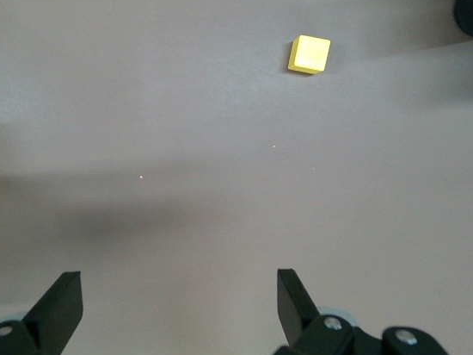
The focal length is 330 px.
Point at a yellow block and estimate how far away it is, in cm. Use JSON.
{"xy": [309, 50], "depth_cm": 51.8}
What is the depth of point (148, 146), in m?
0.598
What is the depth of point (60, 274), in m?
0.638
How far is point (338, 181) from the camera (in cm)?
59.3
